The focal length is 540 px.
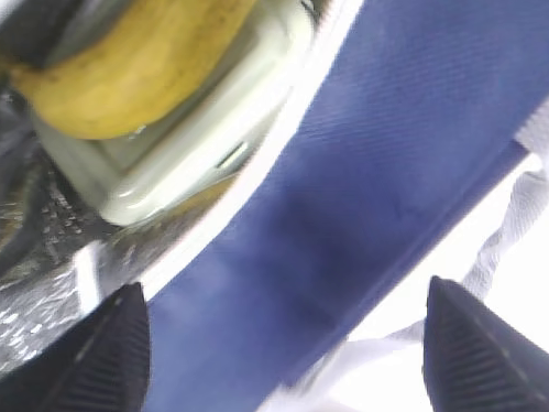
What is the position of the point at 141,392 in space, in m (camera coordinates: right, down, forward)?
(-0.028, 0.039, 0.115)

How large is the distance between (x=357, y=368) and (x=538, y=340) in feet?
0.306

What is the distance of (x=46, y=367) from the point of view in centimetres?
8.5

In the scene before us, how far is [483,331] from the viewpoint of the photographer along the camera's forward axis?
9.3 cm

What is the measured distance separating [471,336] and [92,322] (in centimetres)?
6.7

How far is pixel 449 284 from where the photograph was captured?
11.4cm

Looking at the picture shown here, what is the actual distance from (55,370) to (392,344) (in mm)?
229

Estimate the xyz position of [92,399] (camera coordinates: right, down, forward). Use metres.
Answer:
(-0.030, 0.032, 0.091)

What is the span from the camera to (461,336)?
97 mm

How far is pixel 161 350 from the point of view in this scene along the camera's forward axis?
0.575ft

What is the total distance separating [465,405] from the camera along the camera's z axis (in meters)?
0.096

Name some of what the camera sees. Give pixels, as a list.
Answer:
- banana [145,52]
- lunch box [198,117]

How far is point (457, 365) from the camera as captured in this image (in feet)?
0.327

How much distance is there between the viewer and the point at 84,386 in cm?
8.7

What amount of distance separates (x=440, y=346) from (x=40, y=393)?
2.87 inches
